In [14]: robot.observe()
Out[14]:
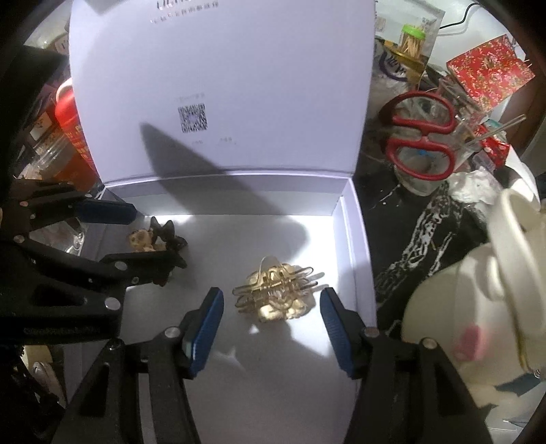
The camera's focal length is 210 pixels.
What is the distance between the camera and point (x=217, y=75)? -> About 7.8cm
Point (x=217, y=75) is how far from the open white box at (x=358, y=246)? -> About 11.8cm
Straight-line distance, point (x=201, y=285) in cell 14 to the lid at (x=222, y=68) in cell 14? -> About 14.0cm
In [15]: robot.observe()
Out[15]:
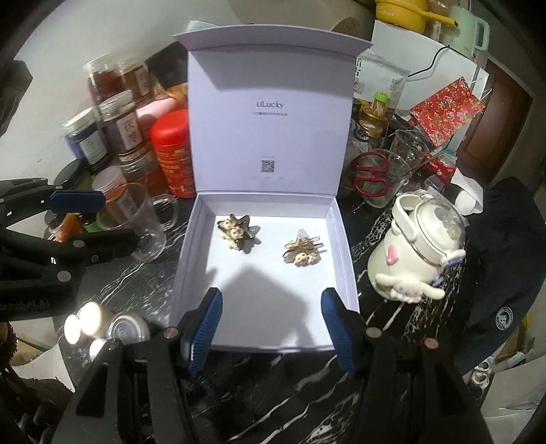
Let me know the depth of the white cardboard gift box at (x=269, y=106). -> About 21.5cm
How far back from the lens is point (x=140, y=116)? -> About 24.1cm
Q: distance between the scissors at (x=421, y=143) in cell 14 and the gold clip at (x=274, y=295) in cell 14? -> About 14.1cm
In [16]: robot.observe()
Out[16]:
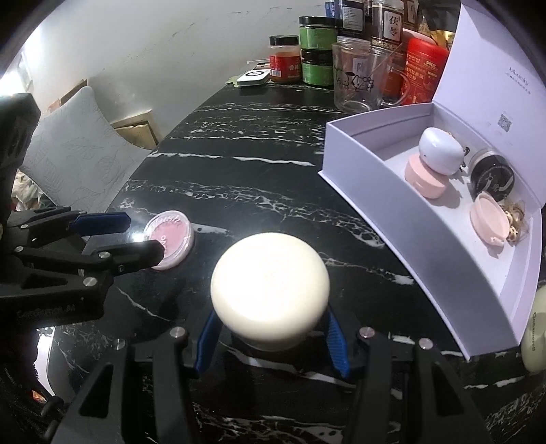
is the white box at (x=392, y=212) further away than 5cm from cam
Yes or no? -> Yes
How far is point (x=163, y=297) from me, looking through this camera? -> About 13.2cm
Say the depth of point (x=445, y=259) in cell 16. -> About 9.0cm
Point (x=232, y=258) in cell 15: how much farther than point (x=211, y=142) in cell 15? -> About 4.9cm
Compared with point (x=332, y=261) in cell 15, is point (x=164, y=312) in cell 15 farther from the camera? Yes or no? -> No
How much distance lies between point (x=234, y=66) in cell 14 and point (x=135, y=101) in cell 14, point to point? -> About 6.1cm
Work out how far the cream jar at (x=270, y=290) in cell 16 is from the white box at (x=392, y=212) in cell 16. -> About 9.8cm
